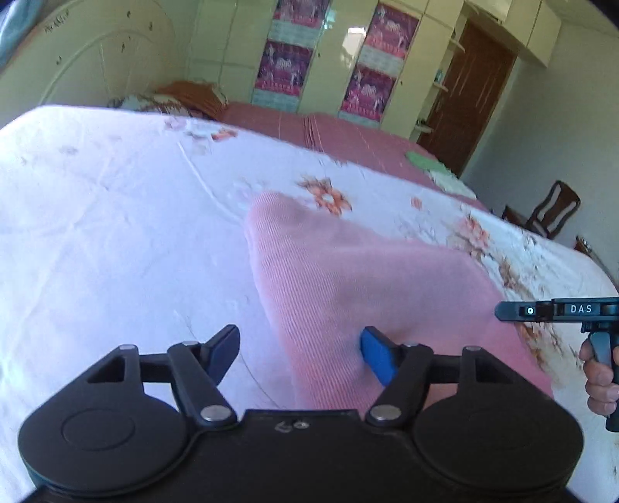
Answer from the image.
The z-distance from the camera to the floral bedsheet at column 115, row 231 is 0.210 m.
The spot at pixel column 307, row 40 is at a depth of 1.756 m.
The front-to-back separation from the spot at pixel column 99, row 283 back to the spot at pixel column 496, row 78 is 2.046 m.
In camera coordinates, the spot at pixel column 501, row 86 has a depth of 2.282 m.
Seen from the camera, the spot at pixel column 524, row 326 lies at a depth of 0.288 m.
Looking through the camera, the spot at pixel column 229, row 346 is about 0.119 m away.
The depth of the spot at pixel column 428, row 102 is 2.477 m.
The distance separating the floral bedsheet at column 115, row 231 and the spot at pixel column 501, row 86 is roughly 3.835 m.
